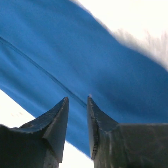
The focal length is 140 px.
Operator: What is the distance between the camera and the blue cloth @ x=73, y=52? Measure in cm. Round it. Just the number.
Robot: 18
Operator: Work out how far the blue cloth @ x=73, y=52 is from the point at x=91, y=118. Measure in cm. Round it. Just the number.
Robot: 11
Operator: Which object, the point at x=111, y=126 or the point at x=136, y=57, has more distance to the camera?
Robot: point at x=136, y=57
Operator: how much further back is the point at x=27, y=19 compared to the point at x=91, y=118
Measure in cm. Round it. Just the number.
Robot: 8
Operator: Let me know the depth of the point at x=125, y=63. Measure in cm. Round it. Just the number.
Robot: 18
